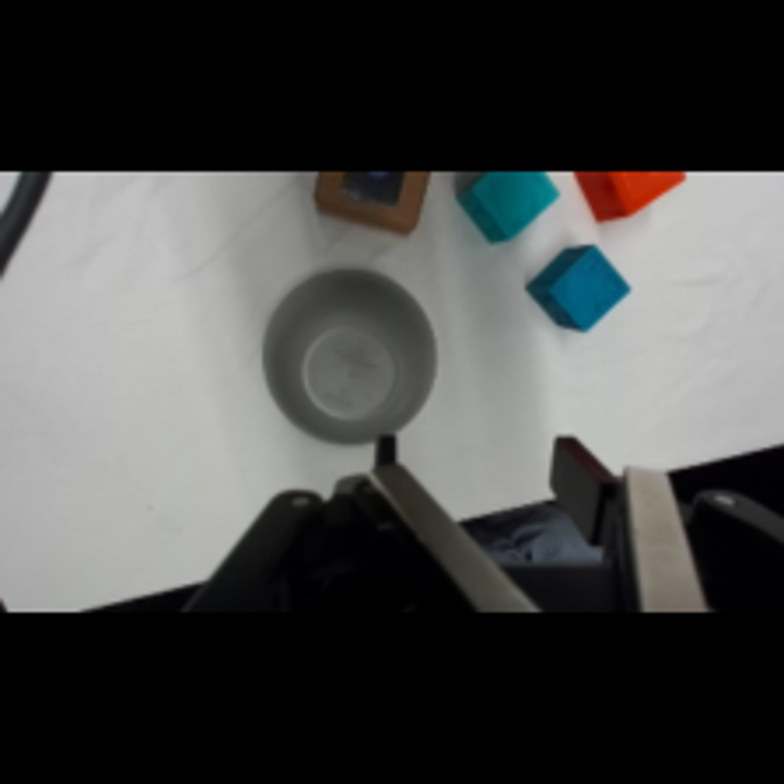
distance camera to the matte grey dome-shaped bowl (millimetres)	395
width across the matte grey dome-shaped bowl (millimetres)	160
